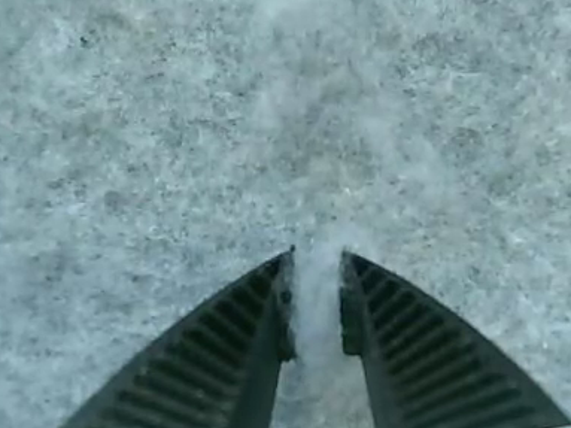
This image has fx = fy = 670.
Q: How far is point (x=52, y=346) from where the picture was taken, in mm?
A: around 147 mm
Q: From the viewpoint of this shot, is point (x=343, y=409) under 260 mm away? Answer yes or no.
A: yes
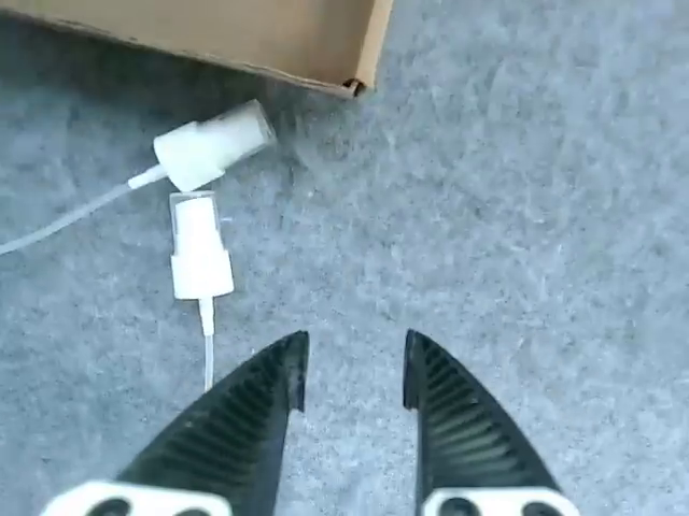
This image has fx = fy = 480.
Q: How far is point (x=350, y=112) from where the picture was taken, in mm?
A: around 195 mm
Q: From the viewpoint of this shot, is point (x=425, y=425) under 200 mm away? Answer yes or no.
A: yes
